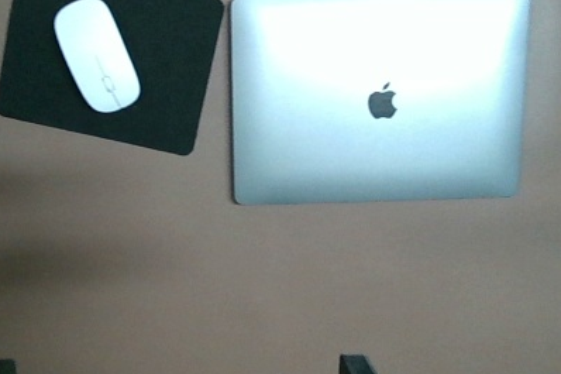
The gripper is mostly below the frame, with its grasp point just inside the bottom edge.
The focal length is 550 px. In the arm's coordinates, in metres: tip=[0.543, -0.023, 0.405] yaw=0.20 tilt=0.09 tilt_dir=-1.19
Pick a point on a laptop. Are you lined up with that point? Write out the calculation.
Laptop: at (372, 96)
Going straight down, the gripper lands at: (199, 154)
Error right in the image ≈ 0.178 m
Error up in the image ≈ 0.057 m
Image right, in the arm's axes = (cos(yaw), sin(yaw)) = (cos(0.20), sin(0.20)) = (0.980, 0.199)
Image up, in the arm's axes = (-sin(yaw), cos(yaw)) = (-0.199, 0.980)
Move = error right * image right + error up * image up = 0.178 * (0.980, 0.199) + 0.057 * (-0.199, 0.980) = (0.163, 0.091) m
Goal = tip + move = (0.543, -0.023) + (0.163, 0.091) = (0.706, 0.068) m
Length of the move = sqrt(0.163^2 + 0.091^2) = 0.187 m
Lined up (within 0.02 m)? 0.187 >= 0.02, so no
